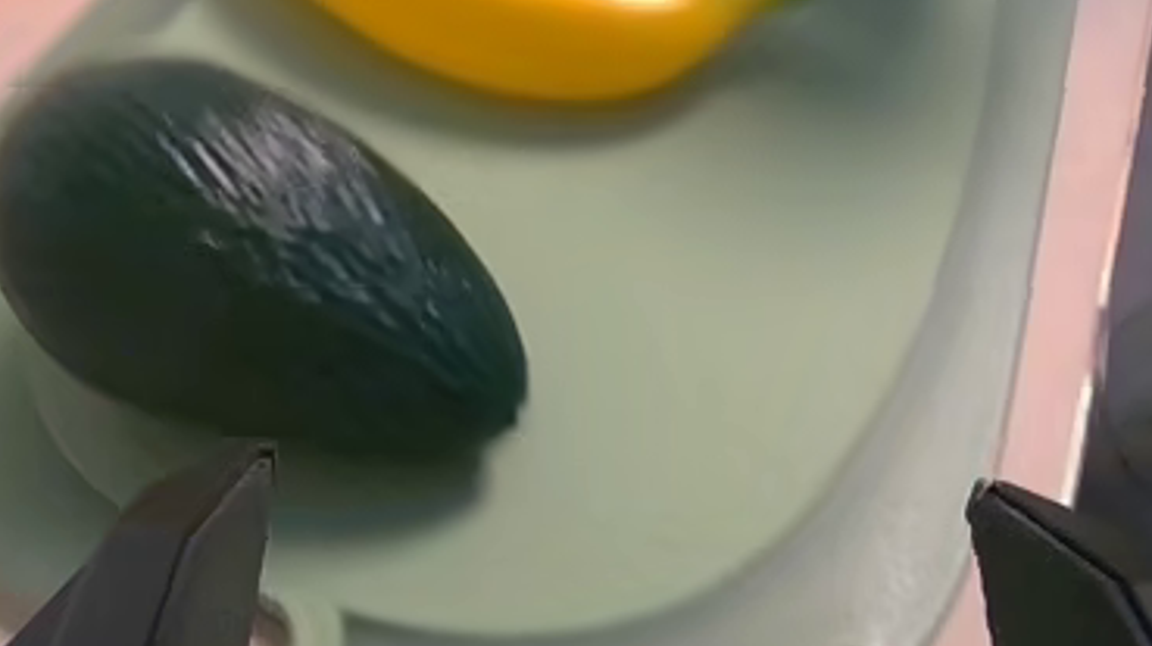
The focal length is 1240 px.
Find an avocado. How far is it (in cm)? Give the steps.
Location: (260, 263)
Opposite edges: (184, 422), (334, 124)
Size in the image = √((334 − 184)² + (422 − 124)²) = 334 px
True size ≈ 5.2 cm
Distance from the camera = focal length × true size ÷ size in the image = 1240 × 5.2 ÷ 334 = 19.3 cm
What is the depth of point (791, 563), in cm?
20.6
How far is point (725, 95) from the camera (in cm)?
26.9
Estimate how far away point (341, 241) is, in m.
0.182
